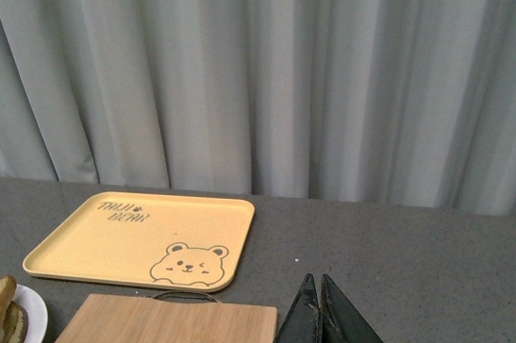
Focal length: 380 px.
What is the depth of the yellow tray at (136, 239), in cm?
61.8
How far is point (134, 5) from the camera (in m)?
0.562
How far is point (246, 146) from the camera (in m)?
0.690
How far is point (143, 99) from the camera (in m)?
0.634
